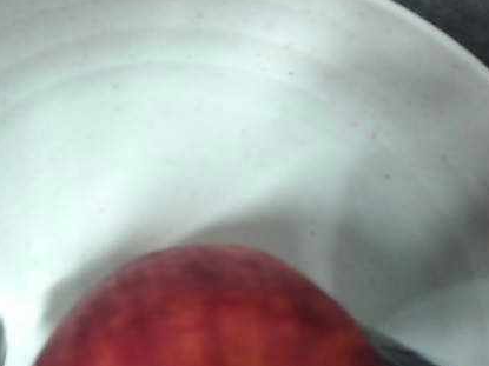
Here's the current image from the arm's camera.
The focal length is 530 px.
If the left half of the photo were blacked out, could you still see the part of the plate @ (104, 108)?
no
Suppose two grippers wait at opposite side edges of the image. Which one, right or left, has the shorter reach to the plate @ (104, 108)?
left
